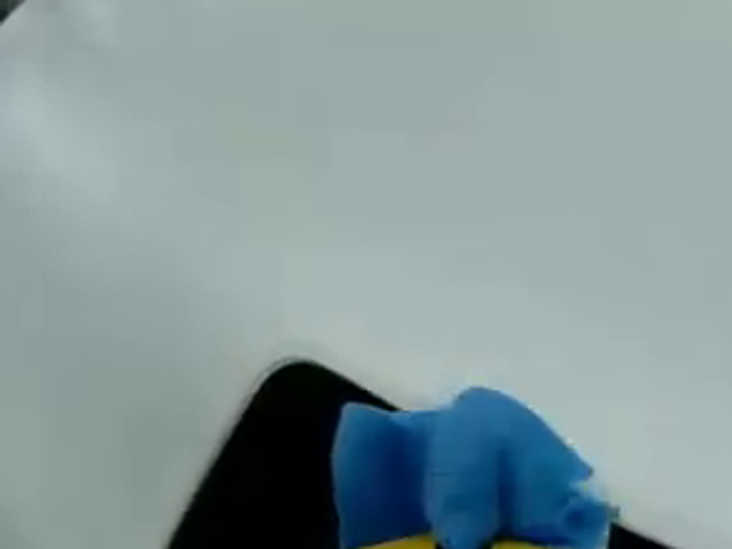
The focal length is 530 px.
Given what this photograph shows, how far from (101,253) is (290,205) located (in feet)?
0.310

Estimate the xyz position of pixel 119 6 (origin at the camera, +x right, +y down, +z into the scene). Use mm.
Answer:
(-184, -193, 320)

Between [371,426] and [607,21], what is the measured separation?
0.621ft

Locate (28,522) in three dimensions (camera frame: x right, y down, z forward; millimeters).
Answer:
(-149, 101, 176)

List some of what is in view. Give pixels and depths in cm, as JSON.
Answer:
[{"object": "blue cloth", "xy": [461, 467], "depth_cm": 10.6}]

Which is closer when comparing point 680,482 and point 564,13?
point 680,482

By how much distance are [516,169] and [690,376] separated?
0.089 meters

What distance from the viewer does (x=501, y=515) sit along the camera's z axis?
0.102m

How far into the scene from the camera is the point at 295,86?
0.221 meters

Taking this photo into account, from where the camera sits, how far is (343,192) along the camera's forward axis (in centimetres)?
18.9

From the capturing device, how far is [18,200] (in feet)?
0.851

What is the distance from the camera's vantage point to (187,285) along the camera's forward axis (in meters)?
0.194

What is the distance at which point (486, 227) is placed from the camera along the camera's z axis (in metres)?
0.168

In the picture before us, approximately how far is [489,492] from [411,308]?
7.1 cm

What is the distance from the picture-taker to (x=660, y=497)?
0.120 m

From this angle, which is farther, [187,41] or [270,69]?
[187,41]

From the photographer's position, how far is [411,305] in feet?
0.540

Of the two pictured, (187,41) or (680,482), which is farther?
(187,41)
